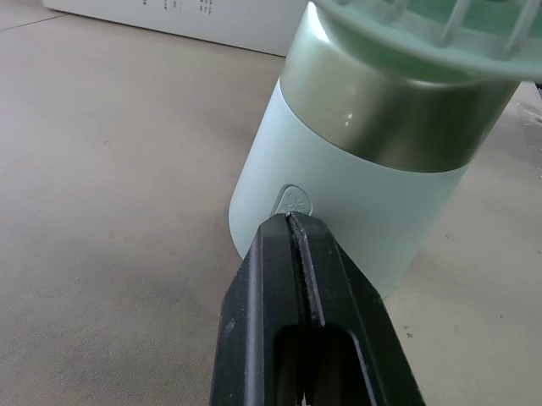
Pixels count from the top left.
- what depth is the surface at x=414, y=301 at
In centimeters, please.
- Approximately 12.9 centimeters
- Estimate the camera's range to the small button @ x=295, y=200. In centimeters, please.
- Approximately 10.1 centimeters
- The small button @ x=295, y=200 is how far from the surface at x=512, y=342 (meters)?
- Approximately 0.104 meters
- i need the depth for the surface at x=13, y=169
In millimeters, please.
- Approximately 129 millimeters
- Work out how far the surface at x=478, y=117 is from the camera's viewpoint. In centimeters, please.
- Approximately 8.5 centimeters
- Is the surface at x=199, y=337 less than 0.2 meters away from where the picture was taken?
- Yes
